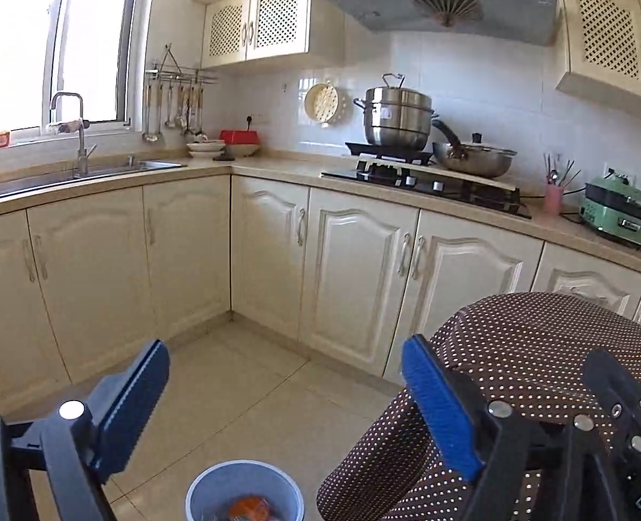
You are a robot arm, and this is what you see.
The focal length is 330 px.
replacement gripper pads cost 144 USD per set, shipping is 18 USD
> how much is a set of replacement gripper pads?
144 USD
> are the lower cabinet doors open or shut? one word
Shut
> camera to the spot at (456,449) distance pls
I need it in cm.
approximately 7.6 centimeters
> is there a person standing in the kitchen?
No, nobody in view
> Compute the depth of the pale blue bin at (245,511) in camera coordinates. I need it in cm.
approximately 61.9 centimeters
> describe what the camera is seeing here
A kitchen with cream cabinets along two walls, pots around a gas hob, a sink under a window, and two grippers in the foreground near a small bin and a polka-dot cloth.
